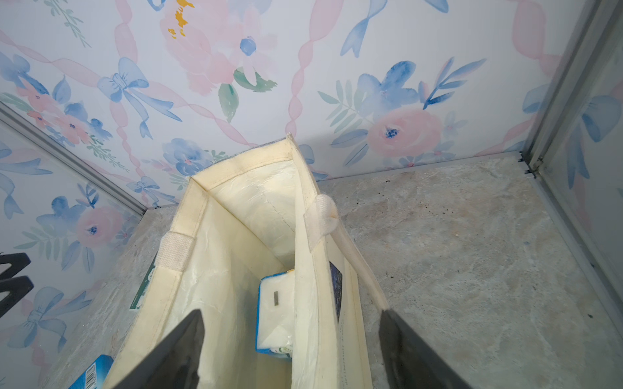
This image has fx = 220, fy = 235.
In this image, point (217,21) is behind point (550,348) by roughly 77 millimeters.
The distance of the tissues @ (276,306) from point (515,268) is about 368 millimeters.
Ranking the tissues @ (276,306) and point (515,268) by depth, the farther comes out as point (515,268).
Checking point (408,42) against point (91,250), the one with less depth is point (408,42).
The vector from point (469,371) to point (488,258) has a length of 162 millimeters.
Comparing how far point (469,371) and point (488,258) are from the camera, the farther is point (488,258).
